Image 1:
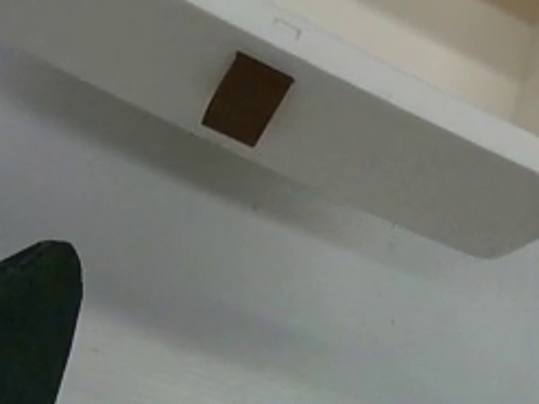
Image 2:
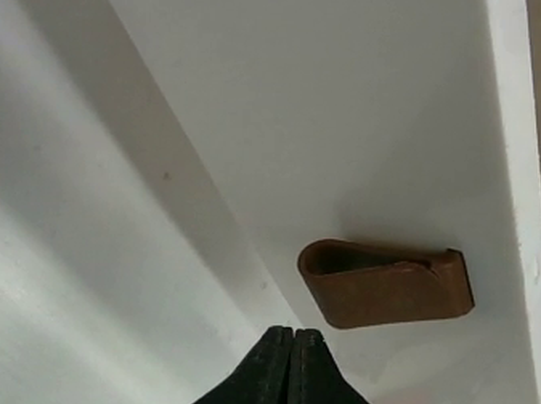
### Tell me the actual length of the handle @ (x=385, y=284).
It's 1.4 in long.

